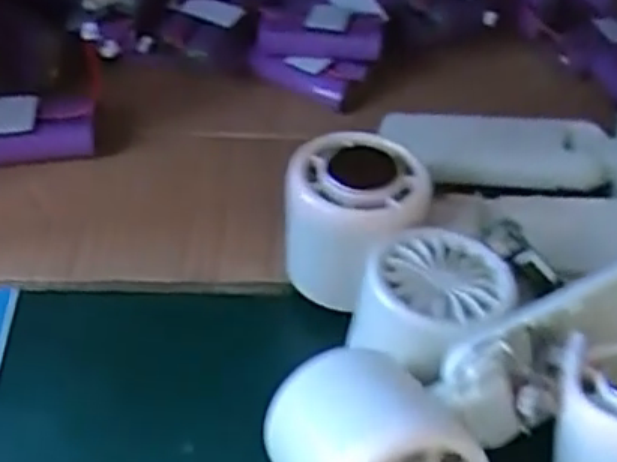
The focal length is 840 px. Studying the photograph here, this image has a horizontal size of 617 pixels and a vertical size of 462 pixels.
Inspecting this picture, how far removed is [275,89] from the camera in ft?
1.52

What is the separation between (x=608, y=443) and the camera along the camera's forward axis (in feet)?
0.81

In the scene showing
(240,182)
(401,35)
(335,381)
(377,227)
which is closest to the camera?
(335,381)

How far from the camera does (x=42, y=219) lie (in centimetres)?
38.6

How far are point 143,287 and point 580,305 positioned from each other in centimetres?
18.2

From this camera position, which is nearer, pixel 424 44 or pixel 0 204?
pixel 0 204

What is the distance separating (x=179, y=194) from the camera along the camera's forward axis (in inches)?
16.06

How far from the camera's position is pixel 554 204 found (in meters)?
0.36

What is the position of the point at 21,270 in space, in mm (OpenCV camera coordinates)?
(-120, 17, 360)

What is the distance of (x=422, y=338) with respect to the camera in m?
0.28

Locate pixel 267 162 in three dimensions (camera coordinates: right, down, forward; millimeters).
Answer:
(-20, -34, 417)

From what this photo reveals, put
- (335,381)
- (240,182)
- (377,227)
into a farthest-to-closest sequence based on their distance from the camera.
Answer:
(240,182) → (377,227) → (335,381)

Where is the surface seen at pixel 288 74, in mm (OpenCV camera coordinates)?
(-11, -86, 460)

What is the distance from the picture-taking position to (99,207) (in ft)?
1.30

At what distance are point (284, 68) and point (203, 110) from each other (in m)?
0.05

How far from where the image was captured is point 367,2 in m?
0.47

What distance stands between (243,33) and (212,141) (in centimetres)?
6.6

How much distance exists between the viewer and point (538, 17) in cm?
49.4

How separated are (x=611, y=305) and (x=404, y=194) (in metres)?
0.09

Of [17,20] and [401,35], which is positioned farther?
[401,35]

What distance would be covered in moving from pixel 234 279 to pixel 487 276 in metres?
0.11

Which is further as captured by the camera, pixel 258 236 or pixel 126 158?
pixel 126 158

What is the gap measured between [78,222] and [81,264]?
0.110ft
